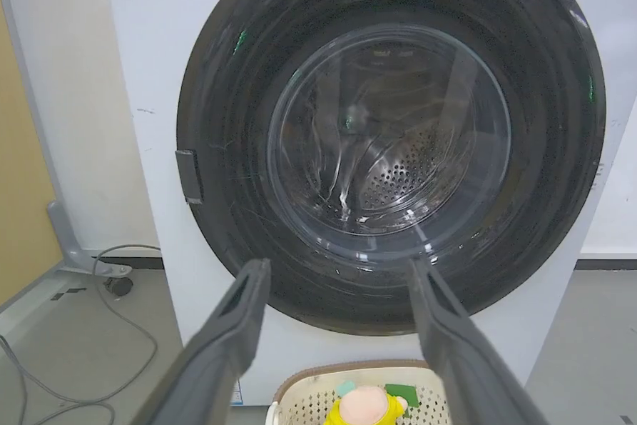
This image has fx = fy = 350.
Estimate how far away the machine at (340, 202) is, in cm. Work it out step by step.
True span ≈ 60.3 cm
Edges: (150, 202), (596, 202)
Span in the image = 596 - 150 = 446 px
Distance = focal length · true span / span in the image = 350 · 60.3 / 446 = 47.3 cm
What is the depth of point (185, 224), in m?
0.468
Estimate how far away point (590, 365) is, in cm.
79.3
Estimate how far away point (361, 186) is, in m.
0.505
